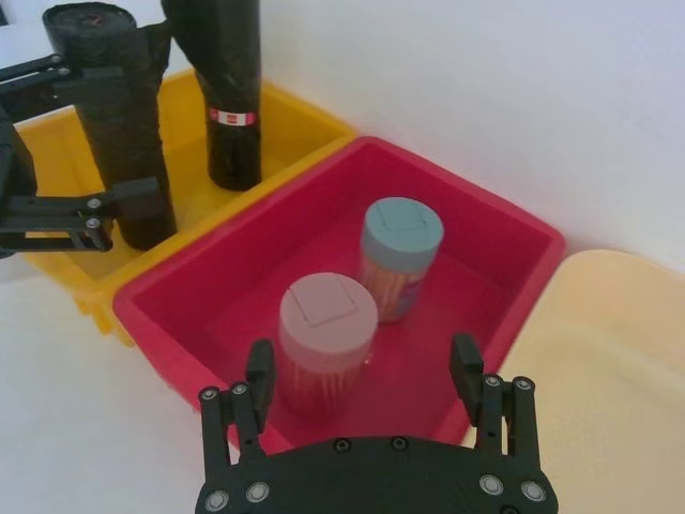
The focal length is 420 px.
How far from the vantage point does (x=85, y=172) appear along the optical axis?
0.34m

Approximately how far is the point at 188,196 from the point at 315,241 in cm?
12.0

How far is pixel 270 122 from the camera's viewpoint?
1.276 feet

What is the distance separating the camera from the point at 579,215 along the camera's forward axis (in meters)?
0.29

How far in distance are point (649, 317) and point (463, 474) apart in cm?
25.3

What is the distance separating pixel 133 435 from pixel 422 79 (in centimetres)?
29.9

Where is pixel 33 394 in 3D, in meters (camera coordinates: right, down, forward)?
(-0.185, 0.082, 0.247)

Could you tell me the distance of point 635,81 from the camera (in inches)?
9.06

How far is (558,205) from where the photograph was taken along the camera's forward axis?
290mm

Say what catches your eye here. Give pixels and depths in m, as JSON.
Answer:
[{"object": "garbage bag", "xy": [108, 127], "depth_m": 0.240}, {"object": "cream tray", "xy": [610, 375], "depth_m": 0.294}, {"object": "red-and-white label", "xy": [231, 118], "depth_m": 0.325}]

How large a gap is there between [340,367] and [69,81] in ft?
0.63

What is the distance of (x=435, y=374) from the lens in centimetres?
28.3

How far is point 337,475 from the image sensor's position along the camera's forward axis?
10.2 centimetres

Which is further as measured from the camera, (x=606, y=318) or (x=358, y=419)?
(x=606, y=318)

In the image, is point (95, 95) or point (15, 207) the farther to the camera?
point (95, 95)

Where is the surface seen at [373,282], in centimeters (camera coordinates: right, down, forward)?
(1.9, 1.6, 27.3)

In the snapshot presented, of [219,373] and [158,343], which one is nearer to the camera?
[158,343]

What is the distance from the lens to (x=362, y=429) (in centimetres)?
25.5
